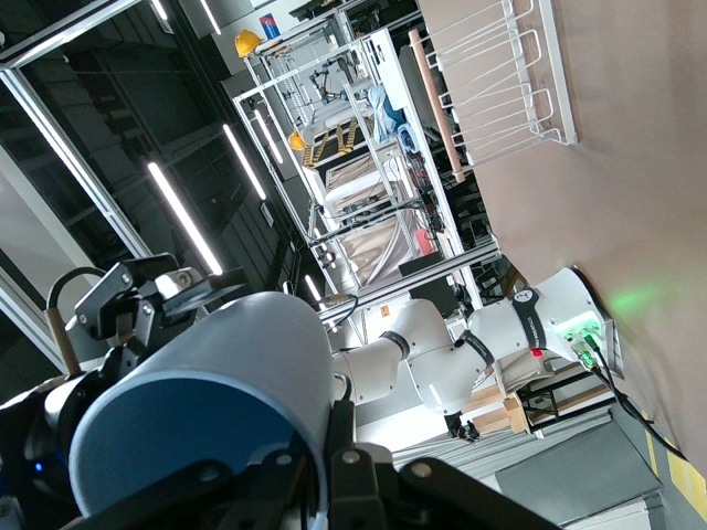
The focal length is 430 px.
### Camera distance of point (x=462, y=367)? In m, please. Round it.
0.86

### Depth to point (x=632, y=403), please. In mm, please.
886

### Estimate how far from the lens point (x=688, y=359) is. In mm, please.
600

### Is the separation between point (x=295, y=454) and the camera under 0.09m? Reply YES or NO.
NO

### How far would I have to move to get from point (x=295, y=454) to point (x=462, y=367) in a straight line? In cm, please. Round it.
79

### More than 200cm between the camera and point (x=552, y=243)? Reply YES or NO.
NO

